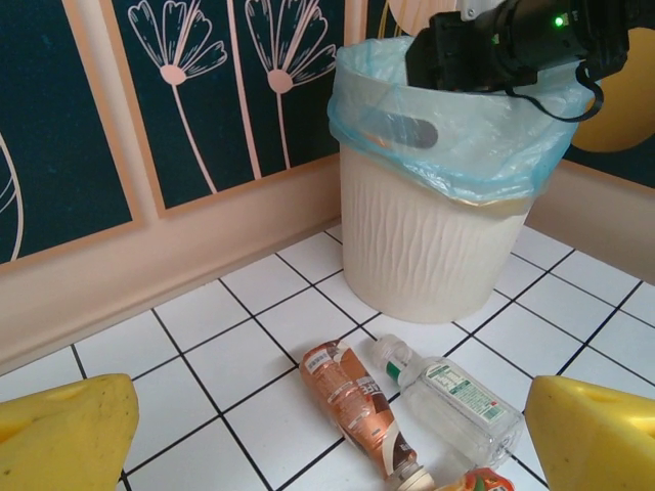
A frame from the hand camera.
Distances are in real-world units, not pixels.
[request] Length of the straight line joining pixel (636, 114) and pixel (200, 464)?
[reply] ~738 millimeters
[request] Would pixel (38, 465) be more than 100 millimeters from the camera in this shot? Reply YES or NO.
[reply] NO
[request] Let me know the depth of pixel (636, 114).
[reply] Close to 594 millimeters.
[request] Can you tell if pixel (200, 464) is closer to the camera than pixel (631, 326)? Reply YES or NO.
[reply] YES
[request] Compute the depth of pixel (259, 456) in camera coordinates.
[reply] Approximately 388 millimeters.
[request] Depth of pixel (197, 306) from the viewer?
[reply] That's 551 millimeters.
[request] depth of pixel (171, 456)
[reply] Depth: 388 millimeters.
